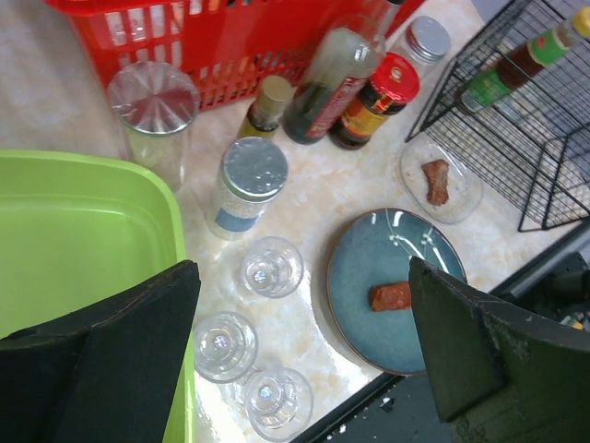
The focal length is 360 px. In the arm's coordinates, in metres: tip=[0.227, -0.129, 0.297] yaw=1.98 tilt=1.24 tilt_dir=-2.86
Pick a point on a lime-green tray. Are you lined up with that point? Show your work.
Lime-green tray: pixel (90, 221)
Spot straight below the gripper: (223, 320)
Gap right in the picture: about -0.149 m
Gap up in the picture: about 0.096 m
Picture right, in the arm's axes = (cos(yaw), sin(yaw)) = (cos(1.98), sin(1.98)) = (-0.398, 0.917)
Picture up, in the arm's axes = (-sin(yaw), cos(yaw)) = (-0.917, -0.398)
Move = gap right * picture right + gap up * picture up = -0.149 * (-0.398, 0.917) + 0.096 * (-0.917, -0.398) = (-0.029, -0.175) m
Target = tip + move = (0.227, -0.129) + (-0.029, -0.175) = (0.198, -0.304) m
Distance to move = sqrt((-0.029)^2 + (-0.175)^2) = 0.177 m
Lined up (within 0.02 m)? 0.177 >= 0.02, so no
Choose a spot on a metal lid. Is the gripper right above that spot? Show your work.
Metal lid: pixel (152, 97)
Spot straight below the gripper: (223, 320)
Gap right in the picture: about -0.085 m
Gap up in the picture: about 0.158 m
Picture right, in the arm's axes = (cos(yaw), sin(yaw)) = (cos(1.98), sin(1.98)) = (-0.398, 0.917)
Picture up, in the arm's axes = (-sin(yaw), cos(yaw)) = (-0.917, -0.398)
Move = gap right * picture right + gap up * picture up = -0.085 * (-0.398, 0.917) + 0.158 * (-0.917, -0.398) = (-0.111, -0.141) m
Target = tip + move = (0.227, -0.129) + (-0.111, -0.141) = (0.116, -0.270) m
Distance to move = sqrt((-0.111)^2 + (-0.141)^2) = 0.179 m
Lined up (within 0.02 m)? 0.179 >= 0.02, so no
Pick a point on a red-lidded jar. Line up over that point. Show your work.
Red-lidded jar: pixel (394, 85)
Spot straight below the gripper: (223, 320)
Gap right in the picture: about 0.156 m
Gap up in the picture: about 0.249 m
Picture right, in the arm's axes = (cos(yaw), sin(yaw)) = (cos(1.98), sin(1.98)) = (-0.398, 0.917)
Picture up, in the arm's axes = (-sin(yaw), cos(yaw)) = (-0.917, -0.398)
Move = gap right * picture right + gap up * picture up = 0.156 * (-0.398, 0.917) + 0.249 * (-0.917, -0.398) = (-0.290, 0.044) m
Target = tip + move = (0.227, -0.129) + (-0.290, 0.044) = (-0.063, -0.085) m
Distance to move = sqrt((-0.290)^2 + 0.044^2) = 0.293 m
Already lined up (within 0.02 m)? 0.293 >= 0.02, so no
